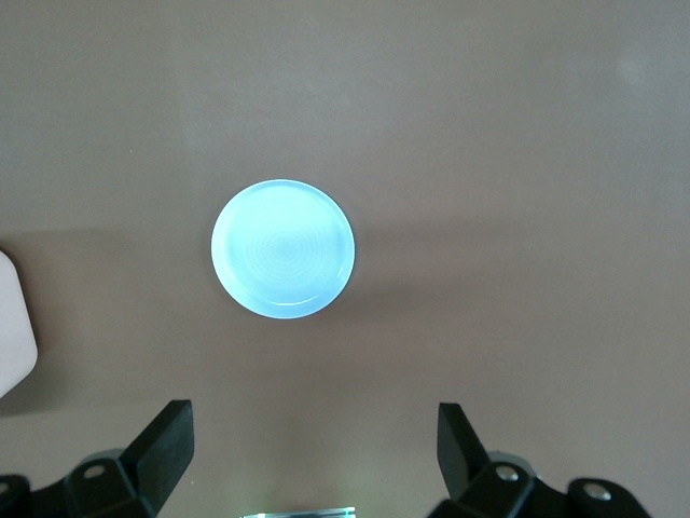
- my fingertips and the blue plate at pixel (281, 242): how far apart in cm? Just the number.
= 40.2
